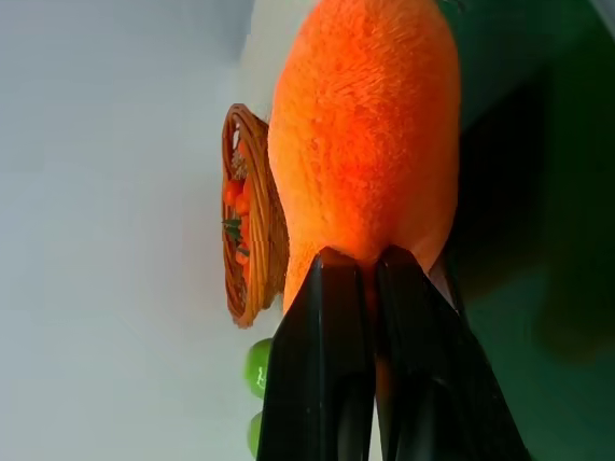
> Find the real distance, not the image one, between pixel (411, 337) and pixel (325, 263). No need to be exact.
0.02 m
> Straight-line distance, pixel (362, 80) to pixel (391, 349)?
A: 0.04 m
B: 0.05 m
B
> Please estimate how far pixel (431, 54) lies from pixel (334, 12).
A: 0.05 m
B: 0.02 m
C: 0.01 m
B
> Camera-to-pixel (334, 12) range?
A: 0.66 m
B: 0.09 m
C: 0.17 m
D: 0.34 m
B
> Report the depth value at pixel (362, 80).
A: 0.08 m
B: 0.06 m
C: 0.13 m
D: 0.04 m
A
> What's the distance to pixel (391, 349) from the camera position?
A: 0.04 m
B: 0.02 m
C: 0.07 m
C
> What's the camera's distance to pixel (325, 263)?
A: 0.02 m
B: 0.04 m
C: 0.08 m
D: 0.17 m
C
